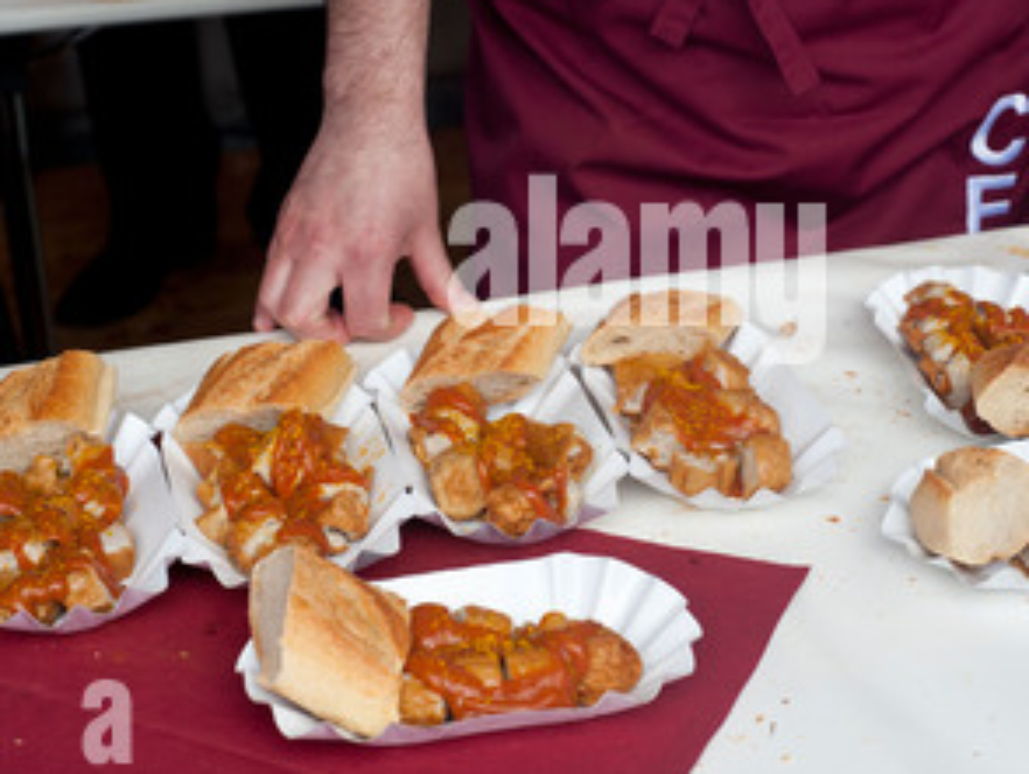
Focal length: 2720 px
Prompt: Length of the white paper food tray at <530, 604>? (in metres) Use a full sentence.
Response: In the real world, the longest dimension of the white paper food tray at <530, 604> is about 0.21 m.

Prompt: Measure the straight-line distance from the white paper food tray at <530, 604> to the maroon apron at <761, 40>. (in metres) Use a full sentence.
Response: The Euclidean distance from the white paper food tray at <530, 604> to the maroon apron at <761, 40> measures 0.48 m.

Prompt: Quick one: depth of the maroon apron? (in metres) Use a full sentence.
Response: From where the picture was taken, the maroon apron is about 1.62 m away.

